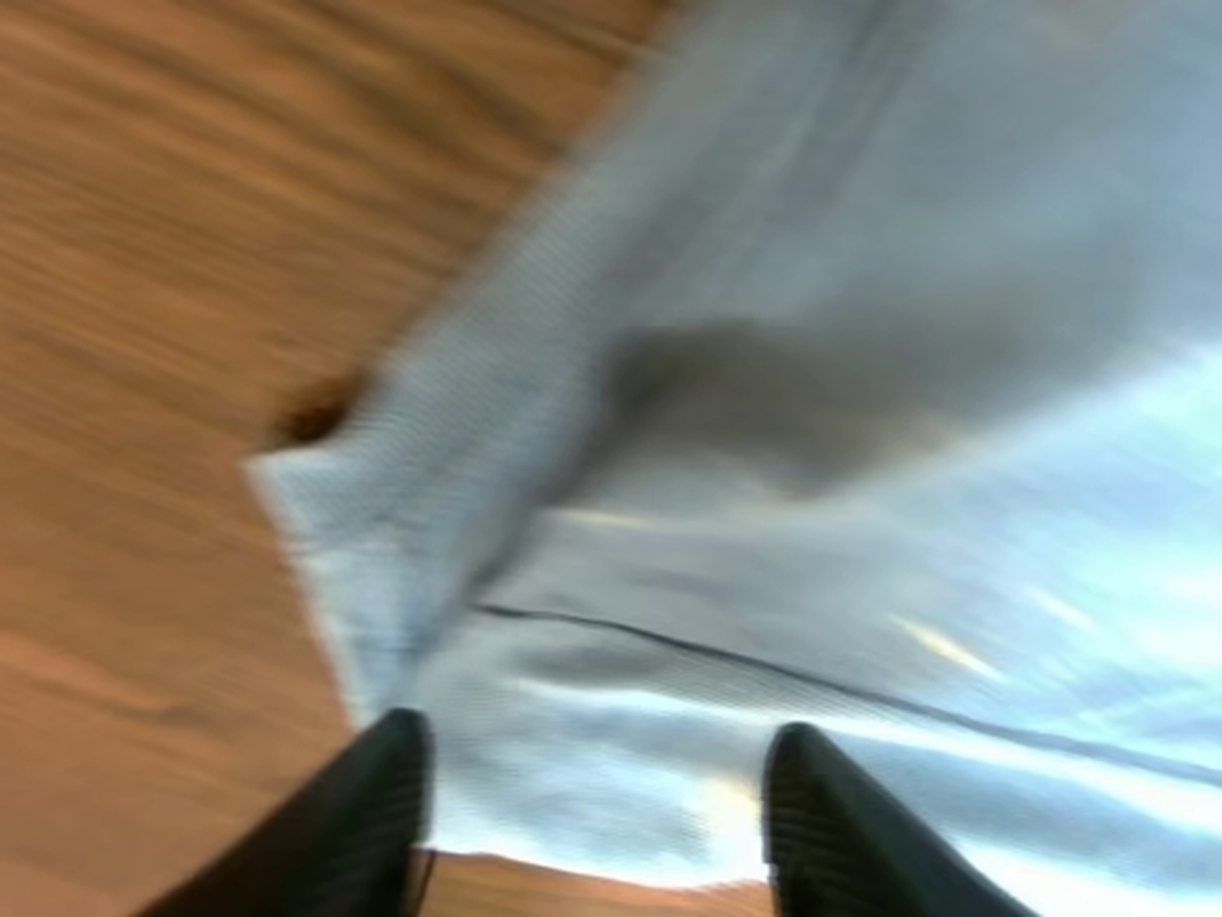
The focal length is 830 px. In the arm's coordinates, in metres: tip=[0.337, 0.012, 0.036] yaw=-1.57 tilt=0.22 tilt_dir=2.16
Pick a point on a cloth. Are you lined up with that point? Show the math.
Cloth: pixel (887, 436)
Going straight down, the gripper lands at: (650, 521)
Error right in the image ≈ 0.032 m
Error up in the image ≈ 0.020 m
Image right, in the arm's axes = (cos(yaw), sin(yaw)) = (cos(-1.57), sin(-1.57)) = (0.001, -1.000)
Image up, in the arm's axes = (-sin(yaw), cos(yaw)) = (1.000, 0.001)
Move = error right × image right + error up × image up = 0.032 × (0.001, -1.000) + 0.020 × (1.000, 0.001) = (0.020, -0.032) m
New position = tip + move = (0.337, 0.012) + (0.020, -0.032) = (0.357, -0.020) m
Distance to move = √(0.020² + (-0.032)²) = 0.038 m
Lined up (within 0.02 m)? 0.038 ≥ 0.02, so no
